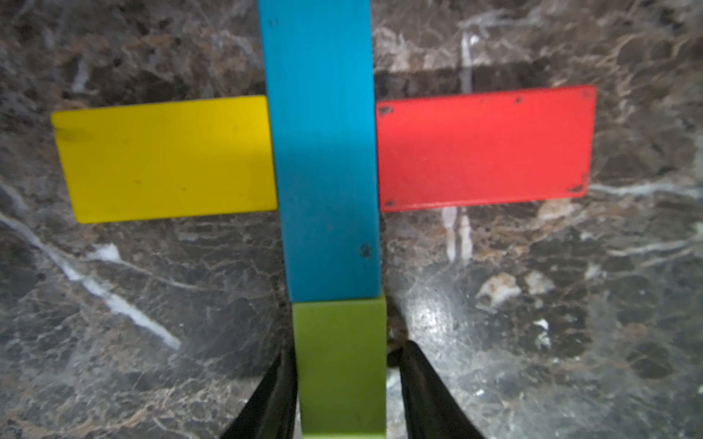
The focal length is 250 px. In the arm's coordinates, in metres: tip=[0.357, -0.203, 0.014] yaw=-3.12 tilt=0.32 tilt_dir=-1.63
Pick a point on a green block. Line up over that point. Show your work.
Green block: pixel (340, 380)
Spot straight below the gripper: (345, 352)
Offset right in the image ~ -0.002 m
Offset up in the image ~ 0.001 m
Image right, in the arm's axes = (cos(yaw), sin(yaw)) = (cos(-3.12), sin(-3.12)) = (-1.000, -0.022)
Image up, in the arm's axes = (-sin(yaw), cos(yaw)) = (0.022, -1.000)
Move = offset right * image right + offset up * image up = -0.002 * (-1.000, -0.022) + 0.001 * (0.022, -1.000) = (0.002, -0.001) m
Target = tip + move = (0.357, -0.203) + (0.002, -0.001) = (0.359, -0.204) m
Distance to move = sqrt(0.002**2 + (-0.001)**2) = 0.002 m
Lined up before moving (within 0.02 m)? 0.002 < 0.02, so yes
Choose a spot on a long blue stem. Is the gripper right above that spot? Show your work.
Long blue stem: pixel (324, 152)
Spot straight below the gripper: (345, 352)
Offset right in the image ~ -0.006 m
Offset up in the image ~ 0.070 m
Image right, in the arm's axes = (cos(yaw), sin(yaw)) = (cos(-3.12), sin(-3.12)) = (-1.000, -0.022)
Image up, in the arm's axes = (-sin(yaw), cos(yaw)) = (0.022, -1.000)
Move = offset right * image right + offset up * image up = -0.006 * (-1.000, -0.022) + 0.070 * (0.022, -1.000) = (0.008, -0.070) m
Target = tip + move = (0.357, -0.203) + (0.008, -0.070) = (0.365, -0.273) m
Distance to move = sqrt(0.008**2 + (-0.070)**2) = 0.070 m
Lined up (within 0.02 m)? 0.070 >= 0.02, so no
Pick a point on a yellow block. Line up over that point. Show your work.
Yellow block: pixel (163, 159)
Spot straight below the gripper: (345, 352)
Offset right in the image ~ -0.052 m
Offset up in the image ~ 0.068 m
Image right, in the arm's axes = (cos(yaw), sin(yaw)) = (cos(-3.12), sin(-3.12)) = (-1.000, -0.022)
Image up, in the arm's axes = (-sin(yaw), cos(yaw)) = (0.022, -1.000)
Move = offset right * image right + offset up * image up = -0.052 * (-1.000, -0.022) + 0.068 * (0.022, -1.000) = (0.053, -0.067) m
Target = tip + move = (0.357, -0.203) + (0.053, -0.067) = (0.410, -0.270) m
Distance to move = sqrt(0.053**2 + (-0.067)**2) = 0.085 m
Lined up before moving (within 0.02 m)? 0.085 >= 0.02, so no
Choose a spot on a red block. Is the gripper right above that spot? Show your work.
Red block: pixel (482, 149)
Spot straight below the gripper: (345, 352)
Offset right in the image ~ 0.039 m
Offset up in the image ~ 0.070 m
Image right, in the arm's axes = (cos(yaw), sin(yaw)) = (cos(-3.12), sin(-3.12)) = (-1.000, -0.022)
Image up, in the arm's axes = (-sin(yaw), cos(yaw)) = (0.022, -1.000)
Move = offset right * image right + offset up * image up = 0.039 * (-1.000, -0.022) + 0.070 * (0.022, -1.000) = (-0.037, -0.071) m
Target = tip + move = (0.357, -0.203) + (-0.037, -0.071) = (0.320, -0.274) m
Distance to move = sqrt((-0.037)**2 + (-0.071)**2) = 0.080 m
Lined up (within 0.02 m)? 0.080 >= 0.02, so no
